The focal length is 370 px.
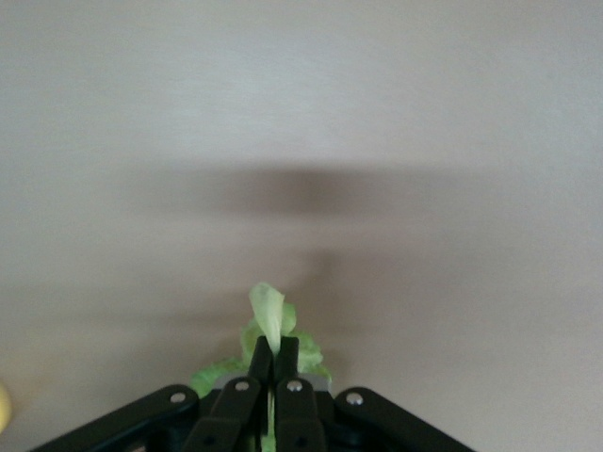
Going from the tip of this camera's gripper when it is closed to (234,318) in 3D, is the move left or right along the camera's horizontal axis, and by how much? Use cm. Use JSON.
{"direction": "left", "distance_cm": 3.6}

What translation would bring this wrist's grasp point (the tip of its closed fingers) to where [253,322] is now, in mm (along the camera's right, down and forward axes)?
(-15, -10, 27)

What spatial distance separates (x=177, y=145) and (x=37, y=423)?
0.743ft

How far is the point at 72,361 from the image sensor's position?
25.0 cm

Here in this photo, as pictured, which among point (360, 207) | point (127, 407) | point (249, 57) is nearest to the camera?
point (127, 407)

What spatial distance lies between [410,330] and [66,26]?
11.15 inches

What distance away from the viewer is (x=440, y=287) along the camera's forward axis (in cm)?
24.6

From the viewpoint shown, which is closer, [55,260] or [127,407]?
[127,407]

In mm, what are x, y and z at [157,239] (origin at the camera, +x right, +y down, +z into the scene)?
(-94, 8, 233)

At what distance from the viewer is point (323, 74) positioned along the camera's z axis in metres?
0.215

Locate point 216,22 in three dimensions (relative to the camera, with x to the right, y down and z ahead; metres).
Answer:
(-0.050, -0.118, 0.207)

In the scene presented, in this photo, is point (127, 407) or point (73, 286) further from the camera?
point (73, 286)

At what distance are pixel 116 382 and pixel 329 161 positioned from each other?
0.213 meters

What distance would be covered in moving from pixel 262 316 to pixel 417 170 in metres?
0.133

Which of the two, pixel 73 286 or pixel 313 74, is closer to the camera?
pixel 313 74

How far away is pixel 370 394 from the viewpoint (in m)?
0.112

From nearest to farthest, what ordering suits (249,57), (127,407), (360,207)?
(127,407)
(249,57)
(360,207)

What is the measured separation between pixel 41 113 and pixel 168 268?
0.119 m

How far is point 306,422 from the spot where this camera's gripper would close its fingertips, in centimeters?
7.1

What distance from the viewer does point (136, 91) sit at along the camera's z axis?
0.701 feet

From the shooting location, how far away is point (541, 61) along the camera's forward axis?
0.710ft

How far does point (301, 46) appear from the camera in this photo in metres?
0.211

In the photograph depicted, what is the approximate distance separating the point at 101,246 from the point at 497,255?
26.0 cm

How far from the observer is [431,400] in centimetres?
26.6

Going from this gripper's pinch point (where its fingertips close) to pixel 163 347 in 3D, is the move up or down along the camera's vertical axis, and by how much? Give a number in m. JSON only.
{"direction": "down", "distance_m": 0.023}

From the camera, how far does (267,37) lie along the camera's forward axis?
20.9cm

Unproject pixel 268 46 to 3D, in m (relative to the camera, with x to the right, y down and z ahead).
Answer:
(-0.020, -0.105, 0.210)
